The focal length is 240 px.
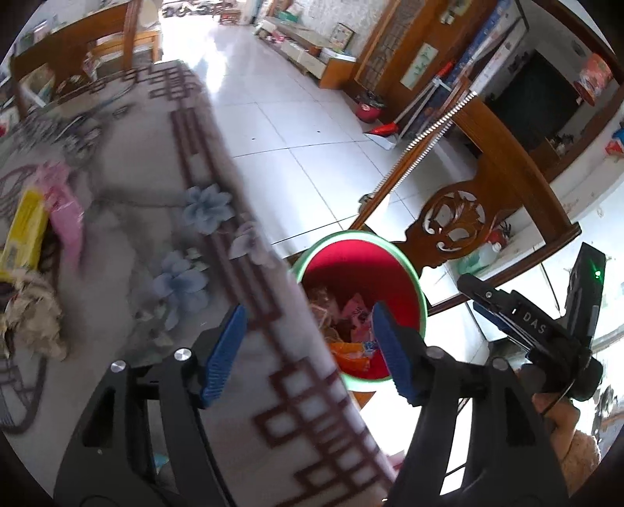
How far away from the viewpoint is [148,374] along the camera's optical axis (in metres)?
0.064

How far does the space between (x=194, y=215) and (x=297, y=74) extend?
2574mm

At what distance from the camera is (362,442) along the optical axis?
17.1cm

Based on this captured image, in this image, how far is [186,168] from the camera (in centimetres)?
25.9

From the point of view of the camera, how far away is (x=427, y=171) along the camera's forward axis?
6.244ft

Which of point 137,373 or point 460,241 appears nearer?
point 137,373

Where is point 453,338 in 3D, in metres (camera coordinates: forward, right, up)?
(1.219, 0.886, -0.583)

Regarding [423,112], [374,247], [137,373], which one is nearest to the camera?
[137,373]

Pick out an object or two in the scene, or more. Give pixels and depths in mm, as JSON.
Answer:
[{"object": "table", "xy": [128, 218], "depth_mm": 207}]

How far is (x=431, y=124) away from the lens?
407 millimetres

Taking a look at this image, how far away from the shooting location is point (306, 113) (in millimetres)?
1718

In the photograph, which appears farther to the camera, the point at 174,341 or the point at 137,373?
the point at 174,341

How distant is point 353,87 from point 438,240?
7.330 feet

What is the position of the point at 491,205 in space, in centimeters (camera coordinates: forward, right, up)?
(40.4, 39.0, 8.4)

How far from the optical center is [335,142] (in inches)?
64.28

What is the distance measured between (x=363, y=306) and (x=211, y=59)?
9.137 feet

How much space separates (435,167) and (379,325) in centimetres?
237.9

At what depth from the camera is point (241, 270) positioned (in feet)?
0.738
